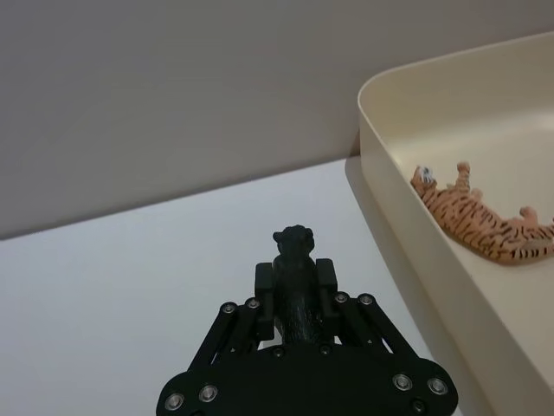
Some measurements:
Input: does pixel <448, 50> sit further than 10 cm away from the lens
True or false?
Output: True.
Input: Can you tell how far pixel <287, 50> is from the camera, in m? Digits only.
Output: 0.254
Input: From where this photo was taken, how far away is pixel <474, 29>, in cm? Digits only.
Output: 27.4
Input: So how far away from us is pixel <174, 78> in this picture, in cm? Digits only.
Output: 24.9
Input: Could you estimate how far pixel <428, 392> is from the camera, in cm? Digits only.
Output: 10.4
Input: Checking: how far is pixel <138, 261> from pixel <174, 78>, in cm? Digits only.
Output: 14.6
